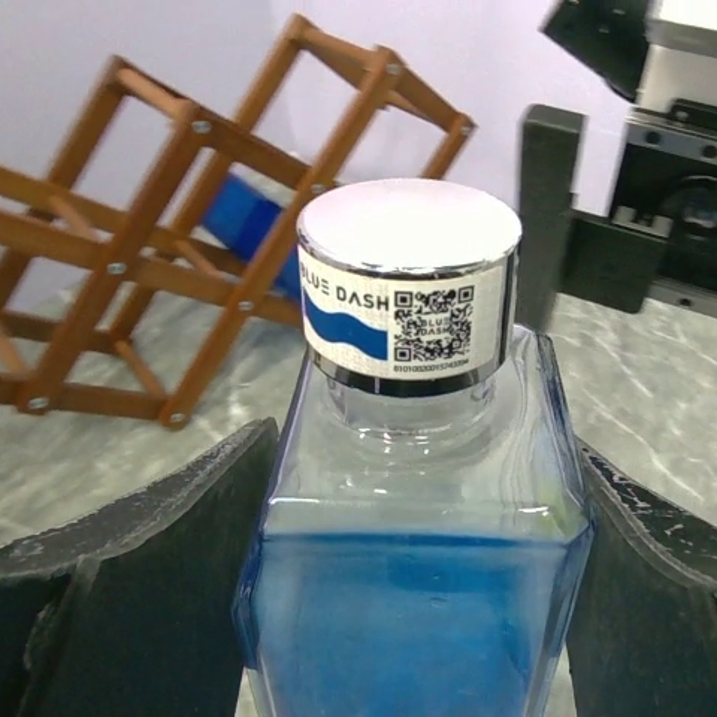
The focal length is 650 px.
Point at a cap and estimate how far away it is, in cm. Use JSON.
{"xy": [405, 239], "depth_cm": 9.1}
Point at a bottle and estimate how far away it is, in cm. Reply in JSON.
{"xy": [414, 563], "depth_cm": 9.6}
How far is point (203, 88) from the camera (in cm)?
72.1
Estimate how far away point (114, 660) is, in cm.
7.0
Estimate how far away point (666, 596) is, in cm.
6.9
